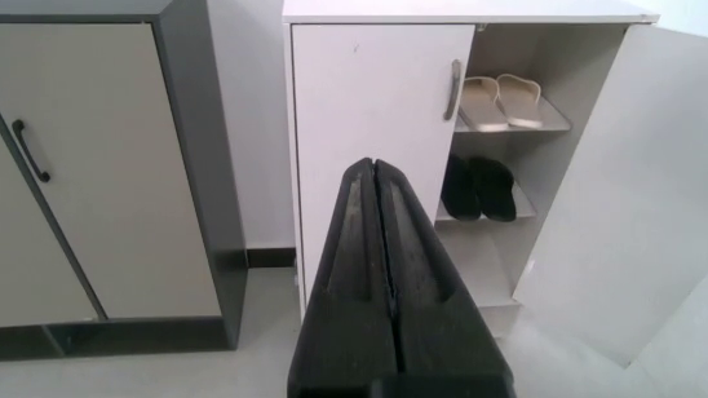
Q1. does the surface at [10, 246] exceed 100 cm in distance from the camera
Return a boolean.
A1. false

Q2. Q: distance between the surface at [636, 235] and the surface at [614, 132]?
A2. ~18.9 cm

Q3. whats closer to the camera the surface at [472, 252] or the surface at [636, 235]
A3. It's the surface at [636, 235].

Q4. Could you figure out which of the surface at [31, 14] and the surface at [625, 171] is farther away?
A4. The surface at [625, 171].

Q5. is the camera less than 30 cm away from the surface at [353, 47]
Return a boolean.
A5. false

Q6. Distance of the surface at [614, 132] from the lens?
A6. Its depth is about 68.6 cm.

